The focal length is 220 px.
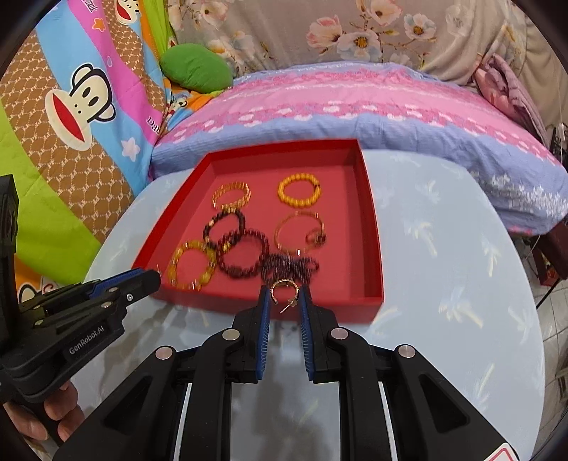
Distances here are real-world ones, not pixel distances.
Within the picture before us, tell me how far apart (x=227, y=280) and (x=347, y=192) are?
0.183 meters

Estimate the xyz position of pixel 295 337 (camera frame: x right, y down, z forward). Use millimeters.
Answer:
(8, 84, 174)

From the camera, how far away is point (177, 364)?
6.4 cm

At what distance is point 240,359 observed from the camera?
6.9 cm

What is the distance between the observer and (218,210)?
0.302 meters

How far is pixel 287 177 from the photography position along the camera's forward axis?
31.0 centimetres

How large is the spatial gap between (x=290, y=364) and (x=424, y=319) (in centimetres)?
12.2

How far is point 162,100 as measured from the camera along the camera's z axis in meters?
0.508

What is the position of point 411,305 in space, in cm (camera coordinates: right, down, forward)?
(11.3, 6.0, 16.8)

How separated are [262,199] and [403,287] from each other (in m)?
0.208

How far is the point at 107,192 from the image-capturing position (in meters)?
0.333

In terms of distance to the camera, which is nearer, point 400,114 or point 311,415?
point 311,415

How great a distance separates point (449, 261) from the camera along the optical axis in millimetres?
183

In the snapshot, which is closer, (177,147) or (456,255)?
(456,255)

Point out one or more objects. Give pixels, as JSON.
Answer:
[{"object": "tangled dark bead bracelet", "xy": [289, 268]}, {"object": "thin pin", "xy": [284, 293]}]

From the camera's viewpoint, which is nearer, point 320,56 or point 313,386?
point 313,386

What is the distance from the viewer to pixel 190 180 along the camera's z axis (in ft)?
0.965

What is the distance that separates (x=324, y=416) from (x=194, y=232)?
26.2 centimetres
